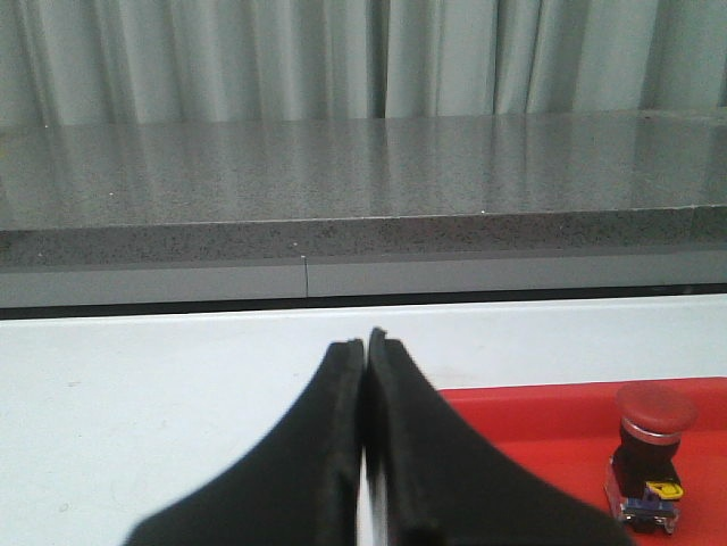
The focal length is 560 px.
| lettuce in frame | nope |
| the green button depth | green button not visible |
| true distance the spot at pixel <43, 96> to the spot at pixel <594, 457> | 1.12 m |
| nearer of the spot at pixel <318, 379> and the red tray at <534, 410> | the spot at pixel <318, 379> |
